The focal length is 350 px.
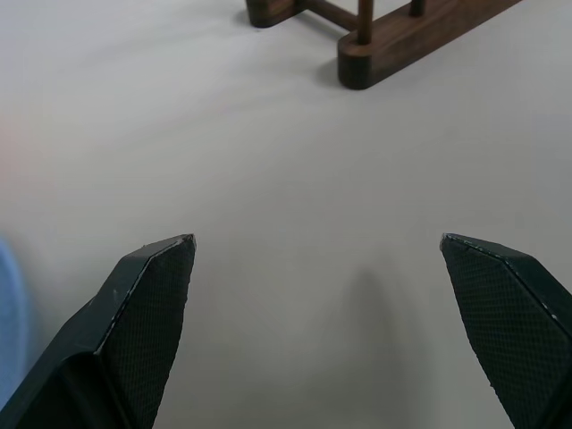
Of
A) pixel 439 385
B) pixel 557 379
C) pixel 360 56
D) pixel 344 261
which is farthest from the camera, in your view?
pixel 360 56

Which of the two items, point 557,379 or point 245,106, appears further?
point 245,106

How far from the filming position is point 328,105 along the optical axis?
176 mm

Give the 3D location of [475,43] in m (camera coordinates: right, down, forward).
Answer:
(0.104, -0.096, 0.193)

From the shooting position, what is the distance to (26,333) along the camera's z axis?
110 mm

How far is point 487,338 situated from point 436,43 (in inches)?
6.66

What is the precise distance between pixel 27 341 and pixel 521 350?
133 mm

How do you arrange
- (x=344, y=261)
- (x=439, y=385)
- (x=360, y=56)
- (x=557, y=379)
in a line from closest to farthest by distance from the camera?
1. (x=557, y=379)
2. (x=439, y=385)
3. (x=344, y=261)
4. (x=360, y=56)

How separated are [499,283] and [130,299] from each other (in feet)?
0.245

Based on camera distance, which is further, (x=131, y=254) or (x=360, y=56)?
(x=360, y=56)

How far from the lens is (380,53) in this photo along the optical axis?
6.77 inches

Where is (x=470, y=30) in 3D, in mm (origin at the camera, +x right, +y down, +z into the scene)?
(106, -107, 200)

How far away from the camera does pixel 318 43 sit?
21.0 cm

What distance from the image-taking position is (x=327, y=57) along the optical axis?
0.657 ft

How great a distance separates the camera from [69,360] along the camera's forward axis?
55 millimetres

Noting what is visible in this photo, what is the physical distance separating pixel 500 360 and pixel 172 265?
3.00 inches

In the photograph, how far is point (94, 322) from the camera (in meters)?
0.060

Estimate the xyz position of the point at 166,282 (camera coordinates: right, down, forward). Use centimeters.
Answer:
(-2.7, 1.5, 8.0)

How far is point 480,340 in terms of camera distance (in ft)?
0.269

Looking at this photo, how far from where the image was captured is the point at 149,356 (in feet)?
0.227

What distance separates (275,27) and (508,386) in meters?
0.228

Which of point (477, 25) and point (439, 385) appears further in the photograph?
point (477, 25)

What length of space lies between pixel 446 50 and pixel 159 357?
0.674ft
